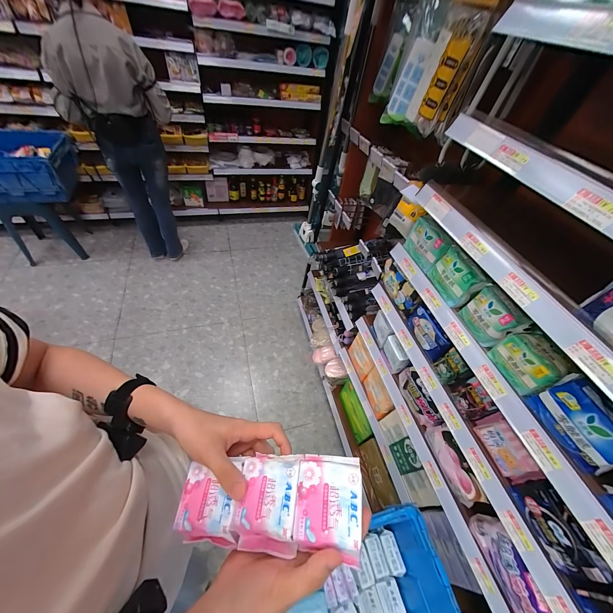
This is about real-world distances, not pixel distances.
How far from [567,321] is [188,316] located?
1.975m

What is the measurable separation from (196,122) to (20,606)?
2.884m

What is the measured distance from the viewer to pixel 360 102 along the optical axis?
1045 millimetres

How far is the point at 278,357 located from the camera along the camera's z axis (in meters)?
1.769

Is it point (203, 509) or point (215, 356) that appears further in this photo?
point (215, 356)

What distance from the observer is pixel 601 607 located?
0.423m

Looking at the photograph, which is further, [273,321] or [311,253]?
[273,321]

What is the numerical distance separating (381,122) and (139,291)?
1994 mm

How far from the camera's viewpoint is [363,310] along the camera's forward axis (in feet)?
3.835

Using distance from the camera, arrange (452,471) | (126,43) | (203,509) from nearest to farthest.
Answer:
1. (203,509)
2. (452,471)
3. (126,43)

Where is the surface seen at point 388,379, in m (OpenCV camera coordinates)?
(0.300, 0.268, 0.940)

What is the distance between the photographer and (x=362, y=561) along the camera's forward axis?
68.6cm

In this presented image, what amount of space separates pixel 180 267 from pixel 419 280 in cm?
216.5

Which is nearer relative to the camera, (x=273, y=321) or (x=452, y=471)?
(x=452, y=471)

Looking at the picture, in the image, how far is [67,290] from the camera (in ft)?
6.434

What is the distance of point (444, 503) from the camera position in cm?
71.9

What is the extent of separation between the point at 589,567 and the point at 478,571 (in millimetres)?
306

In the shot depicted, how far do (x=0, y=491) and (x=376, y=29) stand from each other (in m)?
1.331

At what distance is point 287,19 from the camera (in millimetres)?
1914

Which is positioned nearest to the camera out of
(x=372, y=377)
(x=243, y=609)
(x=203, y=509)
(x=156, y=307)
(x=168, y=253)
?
(x=243, y=609)

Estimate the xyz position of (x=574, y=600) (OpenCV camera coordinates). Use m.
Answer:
(0.478, 0.525, 0.459)

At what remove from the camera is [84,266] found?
7.144 feet

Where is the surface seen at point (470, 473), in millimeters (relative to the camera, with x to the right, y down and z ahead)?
(402, 411, 632)
